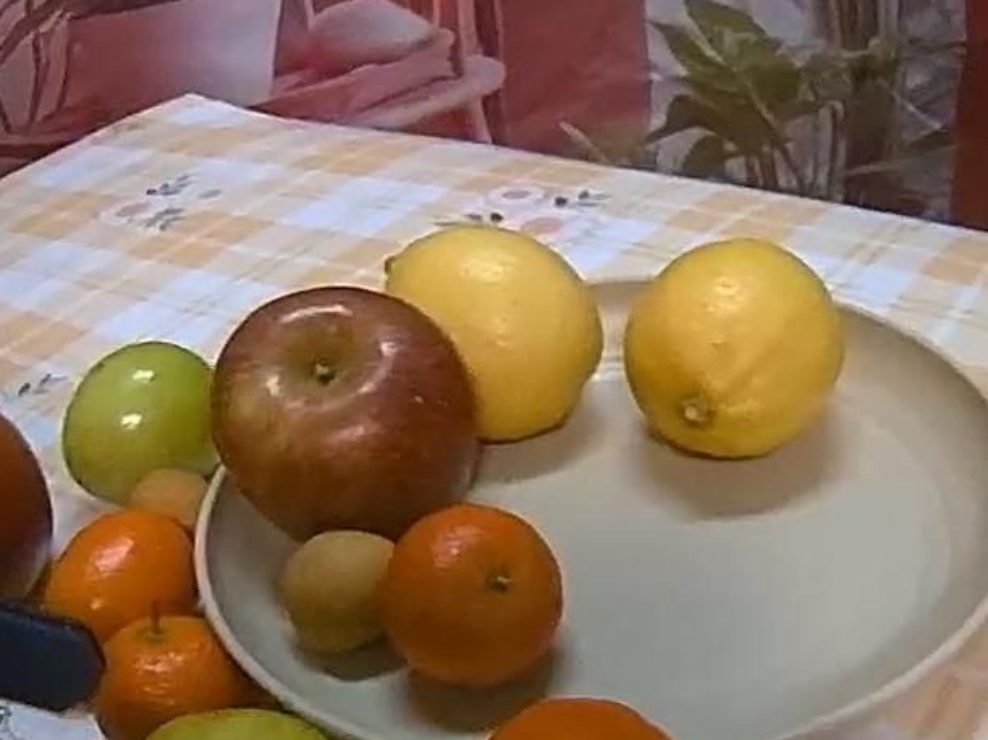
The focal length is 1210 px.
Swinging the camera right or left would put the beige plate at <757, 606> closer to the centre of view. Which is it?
right
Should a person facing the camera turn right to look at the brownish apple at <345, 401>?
yes
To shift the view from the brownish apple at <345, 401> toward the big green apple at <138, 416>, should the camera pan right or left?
left
